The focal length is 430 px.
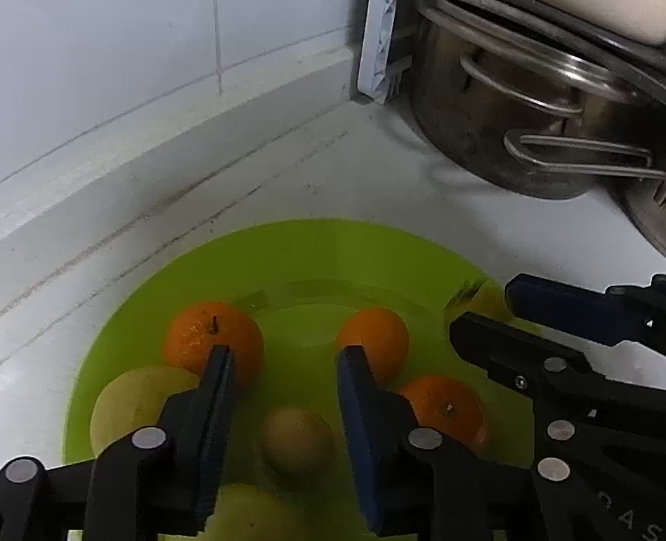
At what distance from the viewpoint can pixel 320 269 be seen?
0.219m

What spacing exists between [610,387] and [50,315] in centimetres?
24.5

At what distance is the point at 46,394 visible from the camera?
169mm

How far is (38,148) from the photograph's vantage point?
17.5 centimetres

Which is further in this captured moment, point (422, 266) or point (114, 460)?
point (422, 266)

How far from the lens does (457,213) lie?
27.8 cm

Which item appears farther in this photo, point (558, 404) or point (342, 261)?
point (342, 261)

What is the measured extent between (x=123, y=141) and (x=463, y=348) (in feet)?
0.660

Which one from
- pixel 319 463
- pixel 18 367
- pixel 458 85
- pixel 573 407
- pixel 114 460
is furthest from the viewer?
pixel 458 85

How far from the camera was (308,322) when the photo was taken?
0.209m

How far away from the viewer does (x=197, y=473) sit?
6.5 cm

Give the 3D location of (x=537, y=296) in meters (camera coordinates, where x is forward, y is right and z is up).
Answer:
(0.159, 0.082, -0.011)

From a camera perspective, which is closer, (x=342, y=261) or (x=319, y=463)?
(x=319, y=463)

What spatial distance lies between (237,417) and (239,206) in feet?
0.442

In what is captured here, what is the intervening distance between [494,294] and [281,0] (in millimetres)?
224

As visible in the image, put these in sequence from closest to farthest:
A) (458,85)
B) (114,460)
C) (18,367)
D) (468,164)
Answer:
(114,460)
(18,367)
(458,85)
(468,164)

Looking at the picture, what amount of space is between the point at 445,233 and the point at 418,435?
7.89 inches

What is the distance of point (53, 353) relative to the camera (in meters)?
0.183

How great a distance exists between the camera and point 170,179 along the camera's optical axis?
24.5cm

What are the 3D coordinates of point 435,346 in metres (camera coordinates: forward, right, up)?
(0.206, 0.051, -0.037)

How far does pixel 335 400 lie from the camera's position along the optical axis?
0.186 m

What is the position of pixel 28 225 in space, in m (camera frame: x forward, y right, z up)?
(0.179, -0.153, 0.022)
